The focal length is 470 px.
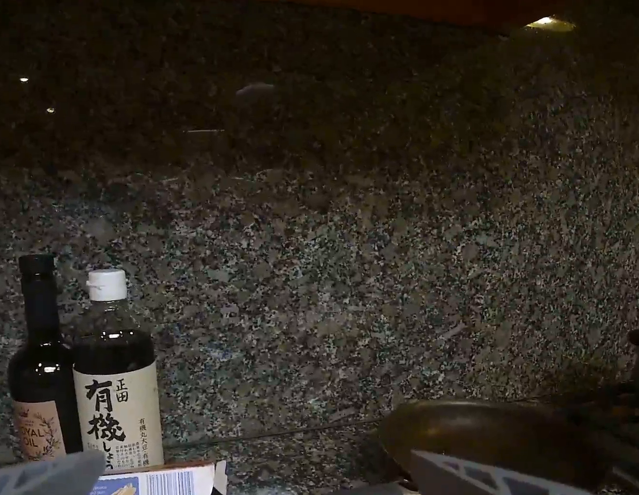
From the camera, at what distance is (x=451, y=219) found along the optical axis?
56.3cm

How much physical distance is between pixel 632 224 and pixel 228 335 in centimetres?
59.0

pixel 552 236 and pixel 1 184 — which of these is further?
pixel 552 236

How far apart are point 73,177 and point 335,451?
1.251 ft

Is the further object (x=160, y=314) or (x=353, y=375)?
(x=353, y=375)

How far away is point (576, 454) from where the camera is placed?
425 mm

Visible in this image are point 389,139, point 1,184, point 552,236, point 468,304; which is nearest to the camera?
point 1,184

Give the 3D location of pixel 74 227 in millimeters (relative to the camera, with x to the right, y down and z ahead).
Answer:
(-227, -25, 418)

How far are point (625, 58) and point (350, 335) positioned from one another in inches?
21.50

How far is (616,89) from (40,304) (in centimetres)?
74.7

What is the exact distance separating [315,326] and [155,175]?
0.752 ft

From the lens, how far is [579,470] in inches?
15.78

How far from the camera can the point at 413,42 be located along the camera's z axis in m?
0.531

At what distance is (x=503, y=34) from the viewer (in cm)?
56.7

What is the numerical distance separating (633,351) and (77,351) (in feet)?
2.525

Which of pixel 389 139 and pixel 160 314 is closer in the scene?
pixel 160 314

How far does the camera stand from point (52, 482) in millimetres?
77

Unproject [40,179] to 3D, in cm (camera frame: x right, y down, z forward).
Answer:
(-25.2, -7.0, 40.5)

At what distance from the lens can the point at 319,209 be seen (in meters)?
0.505

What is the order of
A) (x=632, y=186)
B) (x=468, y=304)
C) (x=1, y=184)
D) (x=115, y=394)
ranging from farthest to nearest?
(x=632, y=186) → (x=468, y=304) → (x=1, y=184) → (x=115, y=394)

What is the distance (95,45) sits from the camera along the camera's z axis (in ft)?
1.366

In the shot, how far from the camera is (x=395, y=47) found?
52.4 cm

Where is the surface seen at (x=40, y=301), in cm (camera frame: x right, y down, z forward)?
(-23.1, 3.9, 35.8)
